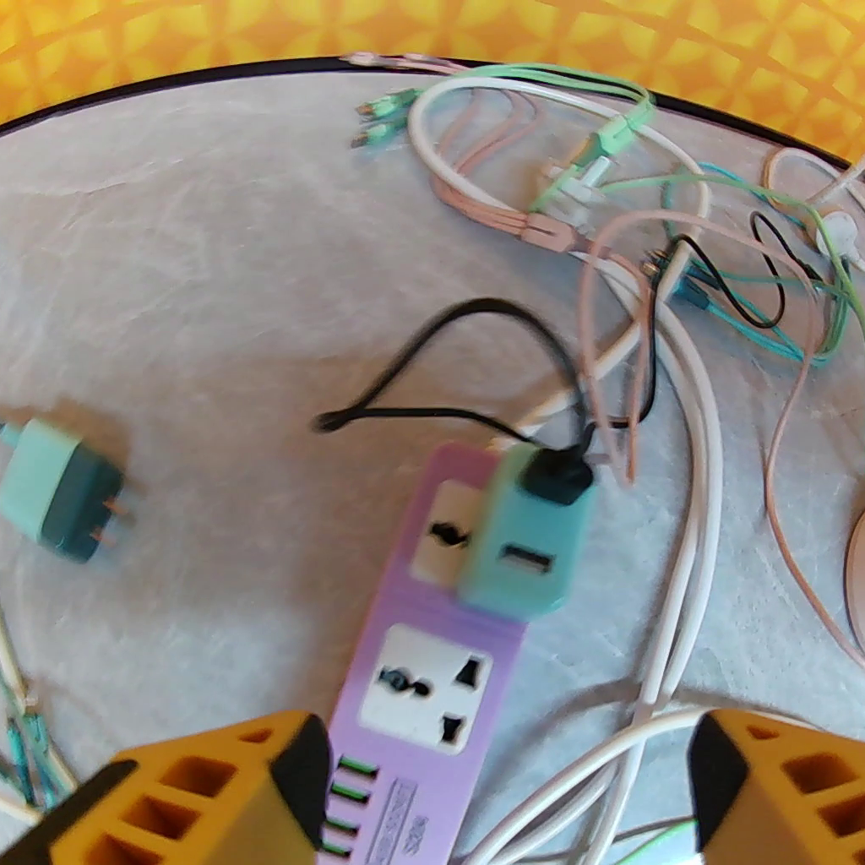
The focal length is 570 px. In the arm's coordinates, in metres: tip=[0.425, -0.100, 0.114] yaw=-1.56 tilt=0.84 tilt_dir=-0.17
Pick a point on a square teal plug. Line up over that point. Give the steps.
Square teal plug: pixel (528, 541)
Going straight down, the gripper lands at: (418, 686)
Offset right in the picture ~ 0.021 m
Offset up in the picture ~ 0.038 m
Picture right, in the arm's axes = (cos(yaw), sin(yaw)) = (cos(-1.56), sin(-1.56)) = (0.011, -1.000)
Picture up, in the arm's axes = (-sin(yaw), cos(yaw)) = (1.000, 0.011)
Move = offset right * picture right + offset up * picture up = 0.021 * (0.011, -1.000) + 0.038 * (1.000, 0.011) = (0.038, -0.021) m
New position = tip + move = (0.425, -0.100) + (0.038, -0.021) = (0.463, -0.121) m
Length of the move = sqrt(0.038**2 + (-0.021)**2) = 0.043 m
Already lined up (within 0.02 m)? 0.043 >= 0.02, so no
